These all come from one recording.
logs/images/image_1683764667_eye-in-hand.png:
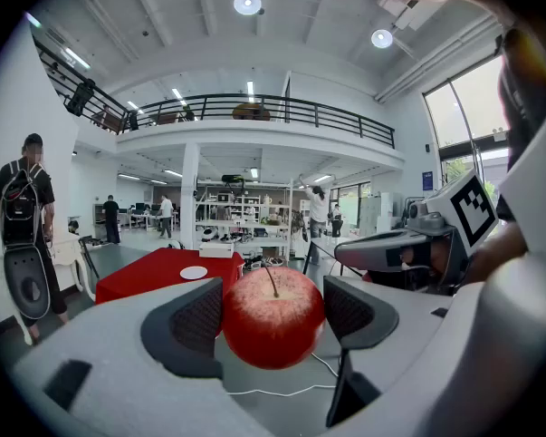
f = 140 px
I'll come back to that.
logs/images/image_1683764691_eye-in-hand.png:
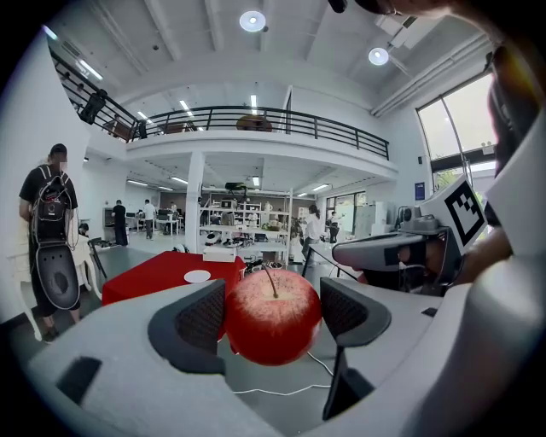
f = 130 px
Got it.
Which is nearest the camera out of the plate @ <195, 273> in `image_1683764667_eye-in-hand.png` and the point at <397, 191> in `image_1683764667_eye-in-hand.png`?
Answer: plate @ <195, 273> in `image_1683764667_eye-in-hand.png`
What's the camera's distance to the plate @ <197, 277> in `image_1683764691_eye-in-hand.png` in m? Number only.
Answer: 0.67
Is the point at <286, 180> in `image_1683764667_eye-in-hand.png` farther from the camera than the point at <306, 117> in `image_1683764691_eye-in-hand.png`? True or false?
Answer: True
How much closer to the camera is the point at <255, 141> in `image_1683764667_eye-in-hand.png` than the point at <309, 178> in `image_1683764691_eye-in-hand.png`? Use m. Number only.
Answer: 2.43
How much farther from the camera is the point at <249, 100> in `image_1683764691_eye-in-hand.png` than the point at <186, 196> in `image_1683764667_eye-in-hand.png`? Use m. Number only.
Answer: 1.32
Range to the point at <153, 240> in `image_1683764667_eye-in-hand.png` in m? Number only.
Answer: 3.81
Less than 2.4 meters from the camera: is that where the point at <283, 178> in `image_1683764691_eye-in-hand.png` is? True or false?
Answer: False
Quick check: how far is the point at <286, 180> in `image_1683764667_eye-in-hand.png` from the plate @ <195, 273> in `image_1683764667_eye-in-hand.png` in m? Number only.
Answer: 6.67
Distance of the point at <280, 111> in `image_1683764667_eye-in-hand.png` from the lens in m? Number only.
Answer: 2.58
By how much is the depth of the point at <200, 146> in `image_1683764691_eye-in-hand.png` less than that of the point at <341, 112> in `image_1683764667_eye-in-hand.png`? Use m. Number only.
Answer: 0.37
